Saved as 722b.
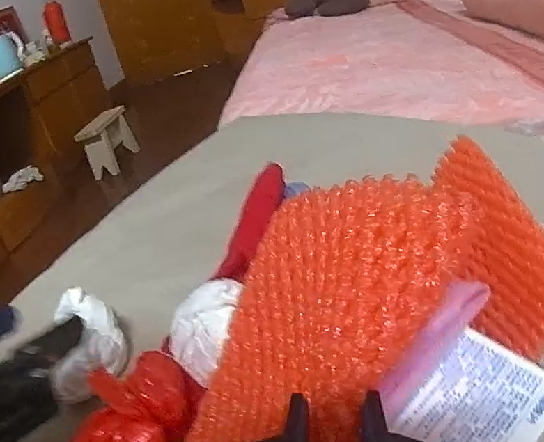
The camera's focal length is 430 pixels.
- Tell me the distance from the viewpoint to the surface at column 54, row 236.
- 1.606 m
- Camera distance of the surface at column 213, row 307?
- 0.194 m
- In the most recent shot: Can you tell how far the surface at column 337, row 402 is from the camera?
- 0.118 m
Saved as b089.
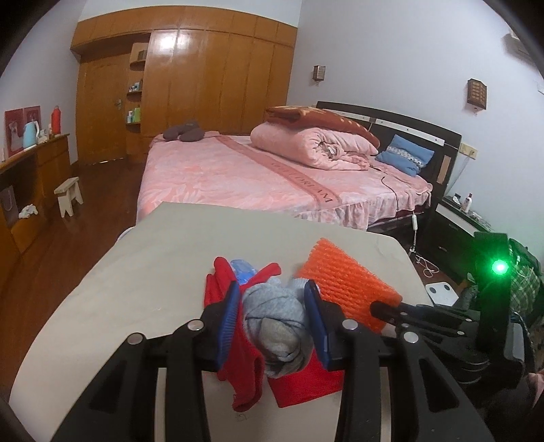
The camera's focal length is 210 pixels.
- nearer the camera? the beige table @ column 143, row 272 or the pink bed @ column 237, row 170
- the beige table
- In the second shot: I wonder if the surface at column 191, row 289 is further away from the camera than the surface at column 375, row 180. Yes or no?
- no
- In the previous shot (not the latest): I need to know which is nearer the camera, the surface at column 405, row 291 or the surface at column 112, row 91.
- the surface at column 405, row 291
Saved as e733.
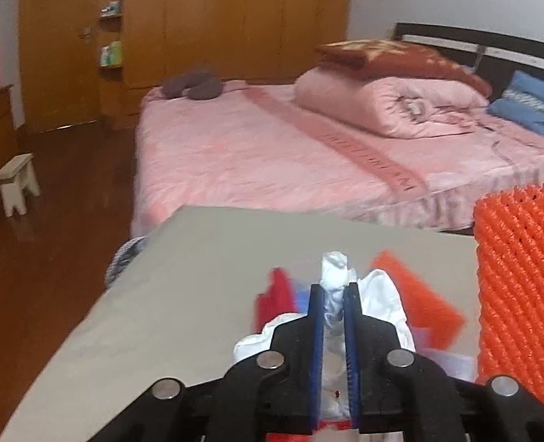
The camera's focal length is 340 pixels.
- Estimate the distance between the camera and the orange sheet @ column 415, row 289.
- 0.323 m
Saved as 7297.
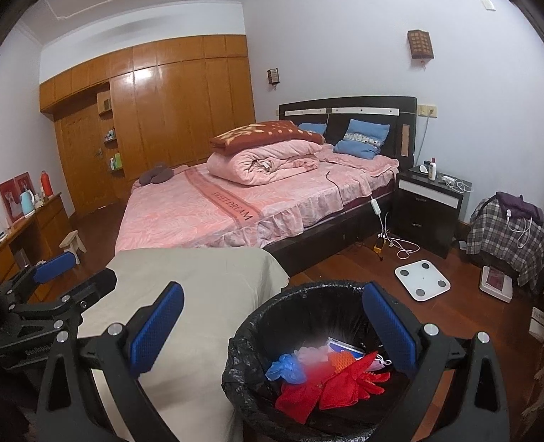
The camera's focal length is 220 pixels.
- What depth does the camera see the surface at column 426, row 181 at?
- 1.120 m
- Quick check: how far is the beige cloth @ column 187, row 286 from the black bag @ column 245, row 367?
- 0.285 m
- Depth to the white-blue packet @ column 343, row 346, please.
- 0.422 m
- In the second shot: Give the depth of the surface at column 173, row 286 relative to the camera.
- 0.245 m
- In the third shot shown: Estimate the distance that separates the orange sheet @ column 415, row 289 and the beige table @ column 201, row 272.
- 0.269 m
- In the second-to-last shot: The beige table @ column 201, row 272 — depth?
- 0.440 m
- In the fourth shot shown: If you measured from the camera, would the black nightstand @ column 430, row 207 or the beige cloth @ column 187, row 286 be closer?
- the beige cloth
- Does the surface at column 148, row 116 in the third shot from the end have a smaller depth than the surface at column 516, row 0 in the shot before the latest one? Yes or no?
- no
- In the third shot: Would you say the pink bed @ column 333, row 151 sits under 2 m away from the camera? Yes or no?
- yes
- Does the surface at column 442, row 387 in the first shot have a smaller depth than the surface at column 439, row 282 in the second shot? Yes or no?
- yes
